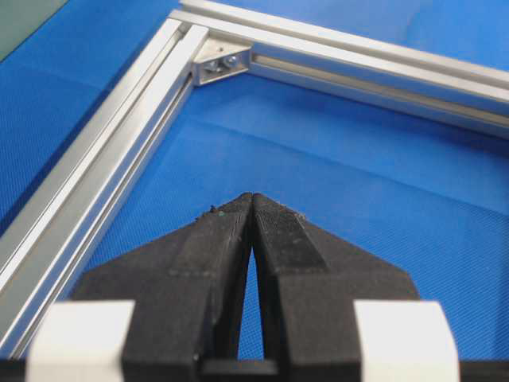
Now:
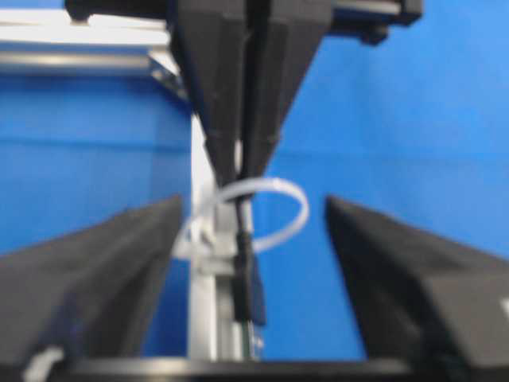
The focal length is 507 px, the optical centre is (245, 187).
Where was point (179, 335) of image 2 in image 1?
out of view
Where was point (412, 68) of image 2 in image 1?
out of view
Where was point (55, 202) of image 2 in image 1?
[427, 259]
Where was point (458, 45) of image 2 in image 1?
out of view
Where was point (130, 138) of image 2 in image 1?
[500, 205]
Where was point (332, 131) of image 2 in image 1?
out of view
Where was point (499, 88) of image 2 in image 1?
out of view
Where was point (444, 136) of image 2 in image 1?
out of view
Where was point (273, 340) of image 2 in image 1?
out of view
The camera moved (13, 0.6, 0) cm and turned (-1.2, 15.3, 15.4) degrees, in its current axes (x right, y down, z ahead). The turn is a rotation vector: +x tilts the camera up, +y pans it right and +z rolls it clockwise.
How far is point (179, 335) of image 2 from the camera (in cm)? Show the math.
In image 1: out of view, so can't triangulate
Depth ≈ 22.9 cm
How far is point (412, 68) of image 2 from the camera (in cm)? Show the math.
In image 1: out of view, so can't triangulate
Depth ≈ 37.4 cm
